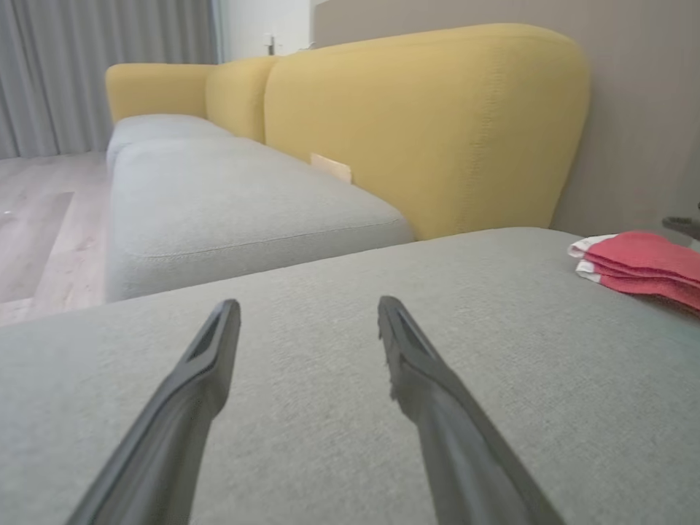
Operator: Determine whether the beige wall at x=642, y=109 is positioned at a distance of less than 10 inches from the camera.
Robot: no
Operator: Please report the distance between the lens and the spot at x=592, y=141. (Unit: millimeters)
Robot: 790 millimeters
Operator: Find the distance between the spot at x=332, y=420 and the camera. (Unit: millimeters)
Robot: 207 millimeters
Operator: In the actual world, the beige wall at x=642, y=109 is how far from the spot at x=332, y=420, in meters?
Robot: 0.834 meters
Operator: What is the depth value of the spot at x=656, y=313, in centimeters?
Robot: 36.9 centimeters
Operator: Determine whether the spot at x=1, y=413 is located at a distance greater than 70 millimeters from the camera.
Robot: yes
